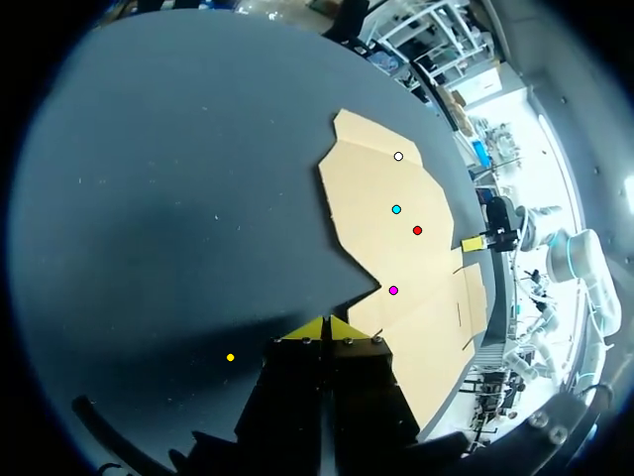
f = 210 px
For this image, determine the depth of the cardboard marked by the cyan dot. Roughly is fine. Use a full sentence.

From the viewpoint of this photo, the cardboard marked by the cyan dot is 213 mm away.

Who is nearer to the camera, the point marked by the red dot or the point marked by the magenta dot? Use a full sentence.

Between the point marked by the red dot and the point marked by the magenta dot, the one closer to the camera is the point marked by the magenta dot.

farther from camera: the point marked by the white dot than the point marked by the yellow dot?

yes

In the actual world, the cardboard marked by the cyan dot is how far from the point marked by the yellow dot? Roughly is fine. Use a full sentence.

The distance of the cardboard marked by the cyan dot from the point marked by the yellow dot is about 202 mm.

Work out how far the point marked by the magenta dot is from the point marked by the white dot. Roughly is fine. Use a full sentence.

The real-world distance between the point marked by the magenta dot and the point marked by the white dot is approximately 176 mm.

